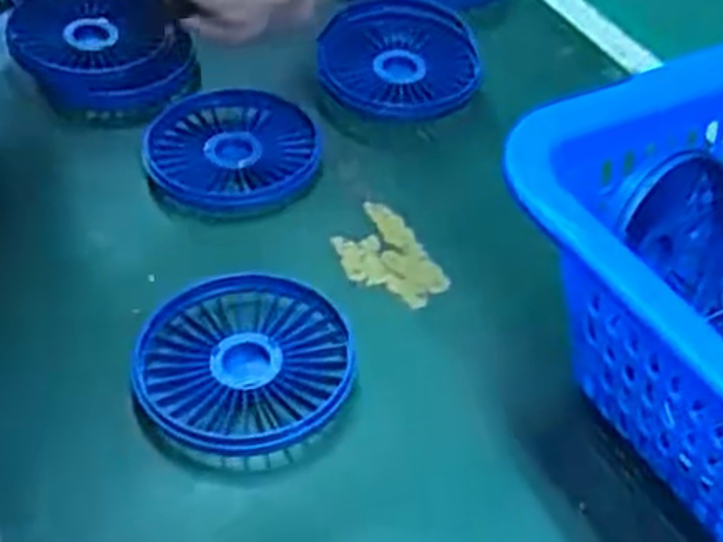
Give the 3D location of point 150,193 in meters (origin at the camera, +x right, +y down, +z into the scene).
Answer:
(-0.105, -0.038, 0.487)

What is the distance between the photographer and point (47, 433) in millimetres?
390

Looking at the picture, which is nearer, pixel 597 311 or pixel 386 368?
pixel 597 311

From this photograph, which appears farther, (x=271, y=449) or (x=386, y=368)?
(x=386, y=368)

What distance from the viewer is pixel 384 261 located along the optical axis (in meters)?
0.461

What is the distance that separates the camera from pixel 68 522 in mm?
359

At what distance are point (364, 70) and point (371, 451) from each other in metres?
0.236

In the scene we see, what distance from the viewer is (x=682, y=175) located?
38.1 cm

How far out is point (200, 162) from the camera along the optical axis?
1.625 feet

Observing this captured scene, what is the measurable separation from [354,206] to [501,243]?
7.6 centimetres

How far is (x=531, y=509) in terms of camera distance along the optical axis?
37.6 cm

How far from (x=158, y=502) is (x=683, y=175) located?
237mm

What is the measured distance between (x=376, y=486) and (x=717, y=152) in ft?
0.638

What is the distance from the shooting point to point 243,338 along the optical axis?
410mm

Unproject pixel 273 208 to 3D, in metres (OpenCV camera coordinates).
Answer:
(-0.043, -0.031, 0.483)

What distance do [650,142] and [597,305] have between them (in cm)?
7.3

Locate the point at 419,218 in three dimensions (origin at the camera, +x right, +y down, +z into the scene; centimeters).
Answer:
(3.0, -2.7, 50.7)

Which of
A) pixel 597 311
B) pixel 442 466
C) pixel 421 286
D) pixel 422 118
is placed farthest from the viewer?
pixel 422 118

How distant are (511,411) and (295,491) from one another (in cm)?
9.6

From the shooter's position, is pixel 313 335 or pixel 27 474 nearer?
pixel 27 474

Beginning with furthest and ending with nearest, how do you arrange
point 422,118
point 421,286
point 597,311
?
point 422,118 → point 421,286 → point 597,311

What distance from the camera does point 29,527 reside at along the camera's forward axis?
0.358 meters

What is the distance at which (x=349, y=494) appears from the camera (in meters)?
0.372
